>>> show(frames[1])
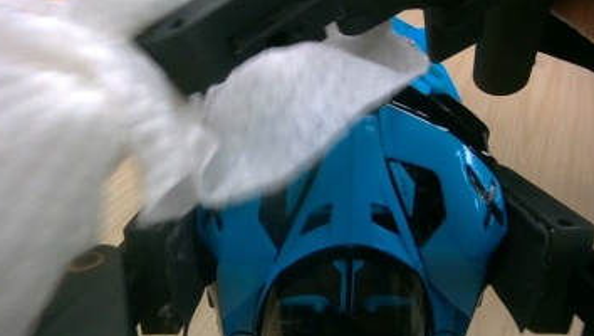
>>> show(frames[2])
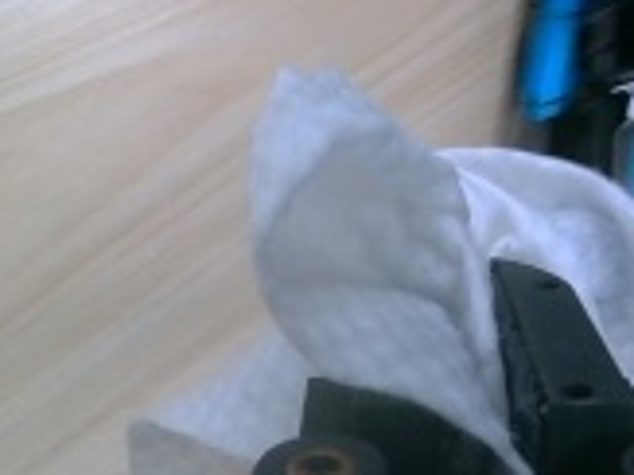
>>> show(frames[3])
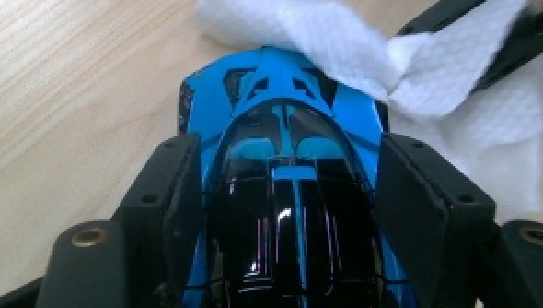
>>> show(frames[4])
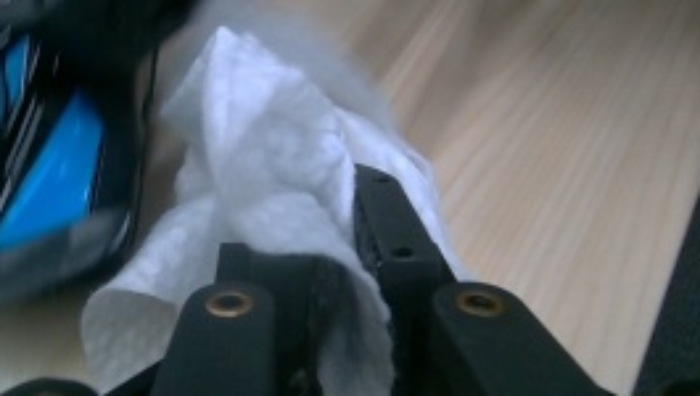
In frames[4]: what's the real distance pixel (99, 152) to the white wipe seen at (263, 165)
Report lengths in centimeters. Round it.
4 cm
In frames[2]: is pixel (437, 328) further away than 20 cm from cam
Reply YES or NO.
NO
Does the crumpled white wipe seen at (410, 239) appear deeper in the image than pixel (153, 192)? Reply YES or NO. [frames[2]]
NO
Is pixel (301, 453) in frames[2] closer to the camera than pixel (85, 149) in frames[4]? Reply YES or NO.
YES
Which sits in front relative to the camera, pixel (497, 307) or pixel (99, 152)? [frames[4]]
pixel (497, 307)
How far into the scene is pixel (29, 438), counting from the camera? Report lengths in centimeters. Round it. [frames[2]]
15 cm
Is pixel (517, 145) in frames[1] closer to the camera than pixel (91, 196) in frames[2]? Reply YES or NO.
NO
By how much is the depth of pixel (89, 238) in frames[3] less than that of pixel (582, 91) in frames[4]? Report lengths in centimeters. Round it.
12 cm
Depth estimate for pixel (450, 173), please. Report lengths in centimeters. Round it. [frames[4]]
16 cm
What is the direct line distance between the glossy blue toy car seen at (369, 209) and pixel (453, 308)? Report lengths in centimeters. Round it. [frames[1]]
3 cm
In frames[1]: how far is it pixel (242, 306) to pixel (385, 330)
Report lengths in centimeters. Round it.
3 cm
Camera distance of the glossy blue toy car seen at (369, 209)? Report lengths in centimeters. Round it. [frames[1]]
7 cm
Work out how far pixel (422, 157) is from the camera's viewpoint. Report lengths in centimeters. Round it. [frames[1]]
7 cm
